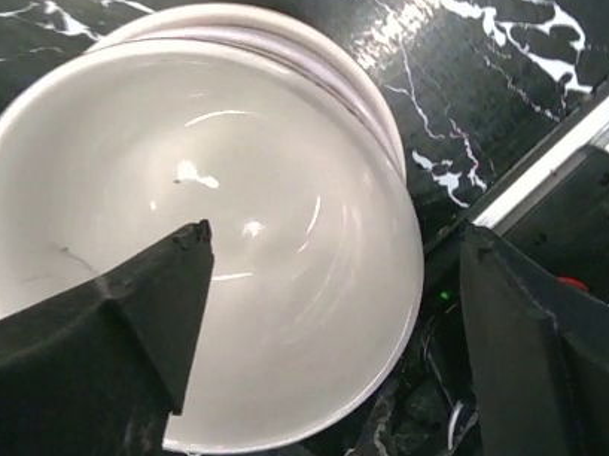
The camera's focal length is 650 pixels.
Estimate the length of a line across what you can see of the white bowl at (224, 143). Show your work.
Real span ≈ 11.1 cm
Opposite edges: (34, 83), (399, 357)
Span in pixels = sqrt((399 - 34)^2 + (357 - 83)^2) = 456 px
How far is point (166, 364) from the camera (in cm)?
11.6
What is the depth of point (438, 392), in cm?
31.0
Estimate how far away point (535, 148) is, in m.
0.288
